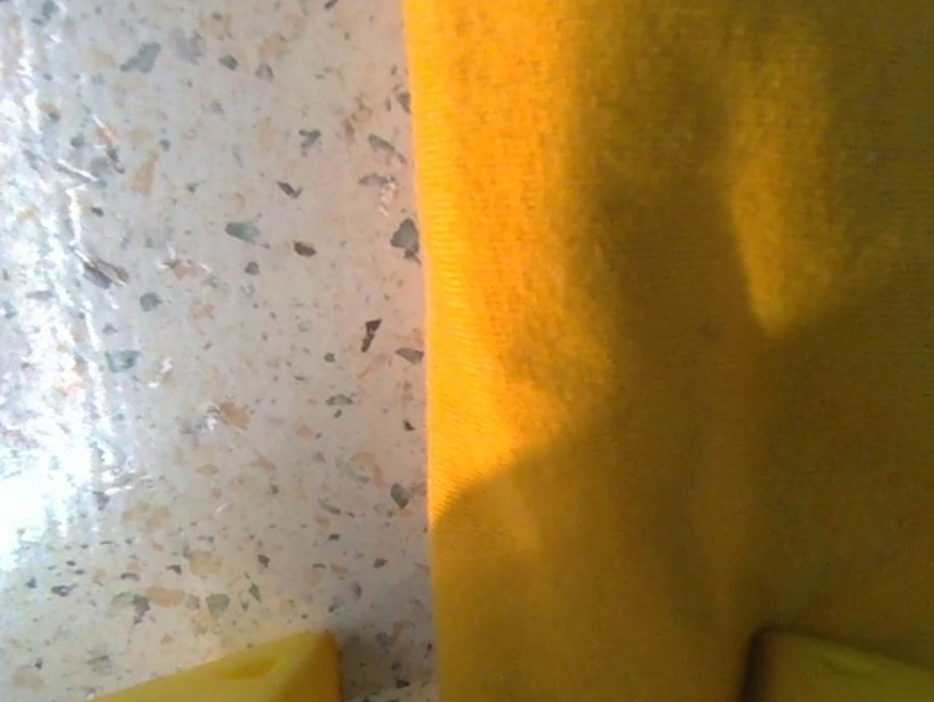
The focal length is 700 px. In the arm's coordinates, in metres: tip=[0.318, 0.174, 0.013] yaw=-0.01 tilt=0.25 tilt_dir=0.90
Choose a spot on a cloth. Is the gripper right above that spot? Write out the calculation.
Cloth: pixel (764, 228)
Where the gripper would land: (545, 667)
Error right in the image ≈ 0.024 m
Error up in the image ≈ 0.057 m
Image right, in the arm's axes = (cos(yaw), sin(yaw)) = (cos(-0.01), sin(-0.01)) = (1.000, -0.010)
Image up, in the arm's axes = (-sin(yaw), cos(yaw)) = (0.010, 1.000)
Move = error right × image right + error up × image up = 0.024 × (1.000, -0.010) + 0.057 × (0.010, 1.000) = (0.025, 0.057) m
New position = tip + move = (0.318, 0.174) + (0.025, 0.057) = (0.343, 0.231) m
Distance to move = √(0.025² + 0.057²) = 0.062 m
Lined up (within 0.02 m)? 0.062 ≥ 0.02, so no
